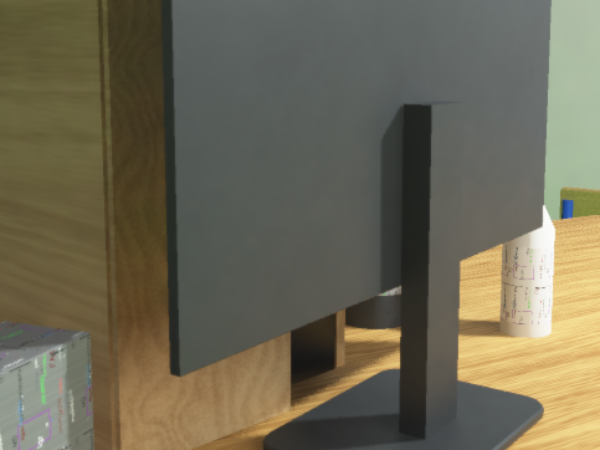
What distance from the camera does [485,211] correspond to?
0.852 m

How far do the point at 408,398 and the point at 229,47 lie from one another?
34.7cm

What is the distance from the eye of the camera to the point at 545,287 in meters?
1.022

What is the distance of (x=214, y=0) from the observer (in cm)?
52.5

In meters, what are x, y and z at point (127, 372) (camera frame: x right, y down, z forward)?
(-0.129, 0.110, 0.703)

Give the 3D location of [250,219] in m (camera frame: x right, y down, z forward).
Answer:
(-0.031, -0.004, 0.574)

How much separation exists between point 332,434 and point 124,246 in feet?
0.759

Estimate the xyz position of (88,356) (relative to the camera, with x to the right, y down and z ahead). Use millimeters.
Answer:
(-120, 75, 536)

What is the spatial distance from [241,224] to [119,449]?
24.2 cm

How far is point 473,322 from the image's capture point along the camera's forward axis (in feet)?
3.570

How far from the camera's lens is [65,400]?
519mm

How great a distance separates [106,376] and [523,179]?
458 mm

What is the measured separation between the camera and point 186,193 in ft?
1.726

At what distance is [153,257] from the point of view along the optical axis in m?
0.705

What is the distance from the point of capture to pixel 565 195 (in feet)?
7.399

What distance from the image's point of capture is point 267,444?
741mm

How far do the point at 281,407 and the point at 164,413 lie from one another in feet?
0.425
